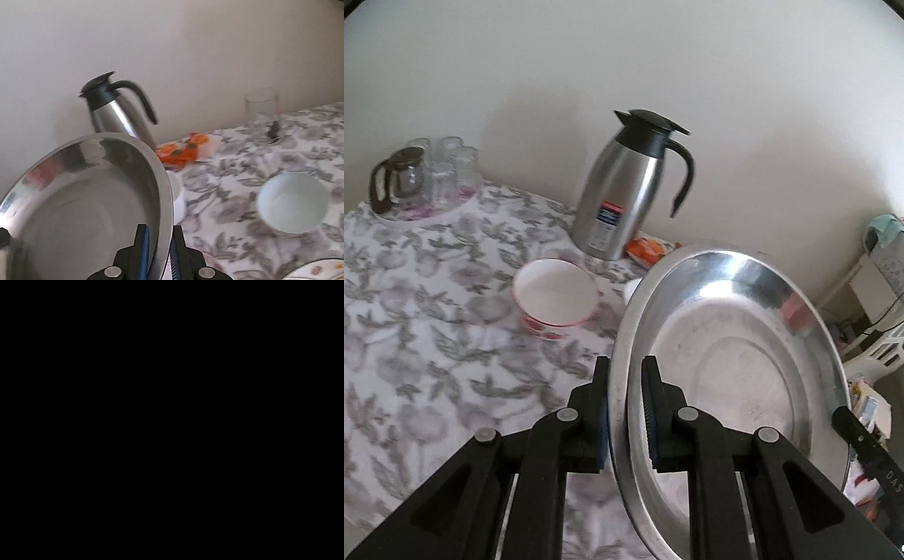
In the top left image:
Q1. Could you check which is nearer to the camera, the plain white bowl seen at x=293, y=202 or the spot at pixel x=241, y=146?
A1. Looks like the plain white bowl seen at x=293, y=202.

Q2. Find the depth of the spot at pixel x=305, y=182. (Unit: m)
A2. Estimated at 0.289 metres.

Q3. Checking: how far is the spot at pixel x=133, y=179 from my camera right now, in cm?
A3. Estimated at 18.5 centimetres.

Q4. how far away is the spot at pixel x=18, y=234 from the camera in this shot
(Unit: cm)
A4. I'd say 17.9 centimetres.

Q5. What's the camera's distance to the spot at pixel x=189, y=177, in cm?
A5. 47.9 centimetres, roughly.

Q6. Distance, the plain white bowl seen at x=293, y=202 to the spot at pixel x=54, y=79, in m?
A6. 0.724 metres

